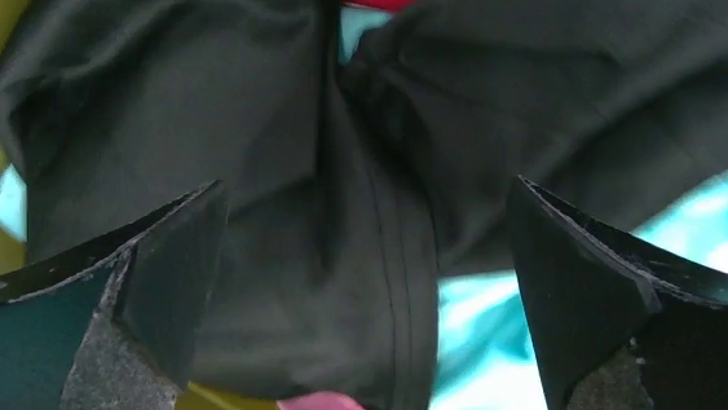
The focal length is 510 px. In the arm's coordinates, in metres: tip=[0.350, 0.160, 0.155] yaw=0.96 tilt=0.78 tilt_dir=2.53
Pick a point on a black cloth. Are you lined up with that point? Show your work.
Black cloth: pixel (216, 57)
Going straight down, the gripper lands at: (365, 173)
Error right in the image ≈ -0.051 m
Error up in the image ≈ 0.041 m
Image right, in the arm's axes = (cos(yaw), sin(yaw)) = (cos(0.96), sin(0.96)) = (0.574, 0.819)
Image up, in the arm's axes = (-sin(yaw), cos(yaw)) = (-0.819, 0.574)
Move = error right * image right + error up * image up = -0.051 * (0.574, 0.819) + 0.041 * (-0.819, 0.574) = (-0.063, -0.018) m
Goal = tip + move = (0.350, 0.160) + (-0.063, -0.018) = (0.287, 0.142) m
Length of the move = sqrt((-0.063)^2 + (-0.018)^2) = 0.066 m
Lined up (within 0.02 m)? 0.066 >= 0.02, so no
